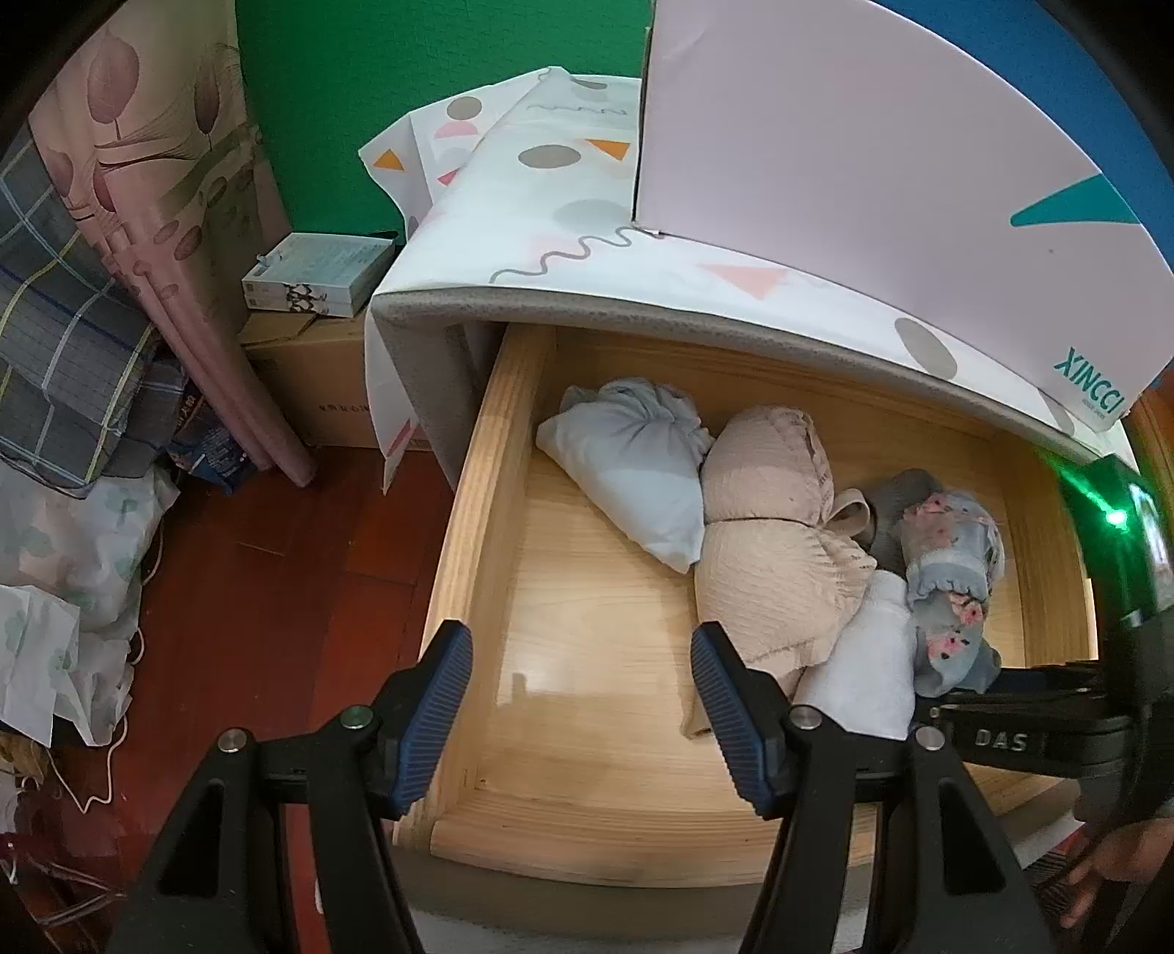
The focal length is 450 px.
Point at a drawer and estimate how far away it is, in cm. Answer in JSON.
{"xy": [569, 773], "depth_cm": 19.4}
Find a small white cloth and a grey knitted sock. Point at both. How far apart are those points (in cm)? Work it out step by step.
Small white cloth: pixel (633, 442), depth ≈ 22.6 cm
Grey knitted sock: pixel (915, 485), depth ≈ 23.1 cm
Gap in the image plane ≈ 19.0 cm
Depth gap = 23.1 − 22.6 = 0.5 cm
Distance = √(gap in the image plane² + depth gap²) = √(19.0² + 0.5²) = 19.0 cm
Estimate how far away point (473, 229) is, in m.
0.148
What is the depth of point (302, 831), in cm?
41.6
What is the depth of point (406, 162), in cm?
30.7
